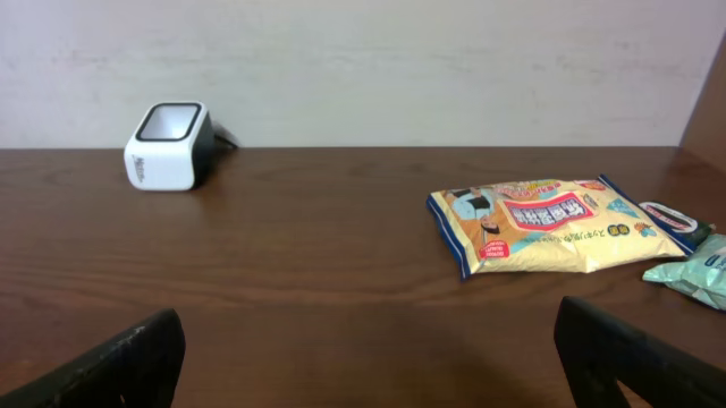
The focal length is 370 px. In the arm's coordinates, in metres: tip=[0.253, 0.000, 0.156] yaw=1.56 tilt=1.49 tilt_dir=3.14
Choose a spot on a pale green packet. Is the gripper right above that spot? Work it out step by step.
Pale green packet: pixel (694, 269)
Spot straight below the gripper: below the image
Gap right in the image ~ 0.290 m
Gap up in the image ~ 0.188 m
Image right, in the arm's axes = (cos(yaw), sin(yaw)) = (cos(1.56), sin(1.56)) = (0.011, 1.000)
Image up, in the arm's axes = (-sin(yaw), cos(yaw)) = (-1.000, 0.011)
Move = gap right * image right + gap up * image up = 0.290 * (0.011, 1.000) + 0.188 * (-1.000, 0.011) = (-0.185, 0.292) m
New position = tip + move = (0.253, 0.000) + (-0.185, 0.292) = (0.068, 0.292) m
Length of the move = sqrt((-0.185)**2 + 0.292**2) = 0.346 m
Lined up (within 0.02 m)? 0.346 >= 0.02, so no
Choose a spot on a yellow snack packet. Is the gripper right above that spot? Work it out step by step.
Yellow snack packet: pixel (545, 221)
Spot straight below the gripper: below the image
Gap right in the image ~ 0.182 m
Gap up in the image ~ 0.249 m
Image right, in the arm's axes = (cos(yaw), sin(yaw)) = (cos(1.56), sin(1.56)) = (0.011, 1.000)
Image up, in the arm's axes = (-sin(yaw), cos(yaw)) = (-1.000, 0.011)
Move = gap right * image right + gap up * image up = 0.182 * (0.011, 1.000) + 0.249 * (-1.000, 0.011) = (-0.247, 0.185) m
New position = tip + move = (0.253, 0.000) + (-0.247, 0.185) = (0.006, 0.185) m
Length of the move = sqrt((-0.247)**2 + 0.185**2) = 0.309 m
Lined up (within 0.02 m)? 0.309 >= 0.02, so no
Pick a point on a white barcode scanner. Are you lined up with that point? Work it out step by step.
White barcode scanner: pixel (167, 147)
Spot straight below the gripper: below the image
Gap right in the image ~ -0.245 m
Gap up in the image ~ 0.362 m
Image right, in the arm's axes = (cos(yaw), sin(yaw)) = (cos(1.56), sin(1.56)) = (0.011, 1.000)
Image up, in the arm's axes = (-sin(yaw), cos(yaw)) = (-1.000, 0.011)
Move = gap right * image right + gap up * image up = -0.245 * (0.011, 1.000) + 0.362 * (-1.000, 0.011) = (-0.365, -0.241) m
New position = tip + move = (0.253, 0.000) + (-0.365, -0.241) = (-0.112, -0.241) m
Length of the move = sqrt((-0.365)**2 + (-0.241)**2) = 0.437 m
Lined up (within 0.02 m)? 0.437 >= 0.02, so no
